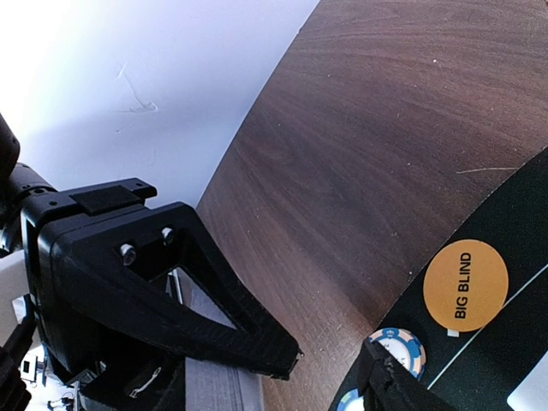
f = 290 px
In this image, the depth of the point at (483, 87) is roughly 15 centimetres.
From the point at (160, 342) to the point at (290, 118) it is 29 centimetres.
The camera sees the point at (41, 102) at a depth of 36 centimetres.
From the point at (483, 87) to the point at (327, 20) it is 27 centimetres.
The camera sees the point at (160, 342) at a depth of 7 centimetres.
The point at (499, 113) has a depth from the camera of 14 centimetres.
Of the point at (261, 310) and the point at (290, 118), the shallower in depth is the point at (261, 310).
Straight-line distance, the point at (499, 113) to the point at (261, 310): 17 centimetres.
